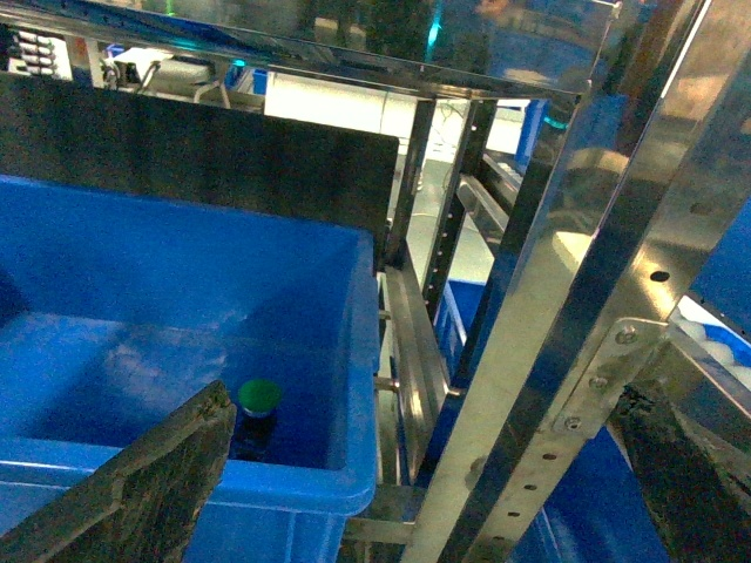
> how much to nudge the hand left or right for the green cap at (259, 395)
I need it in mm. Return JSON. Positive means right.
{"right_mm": -120}
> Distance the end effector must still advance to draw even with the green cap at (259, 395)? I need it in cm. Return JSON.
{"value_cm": 23.0}
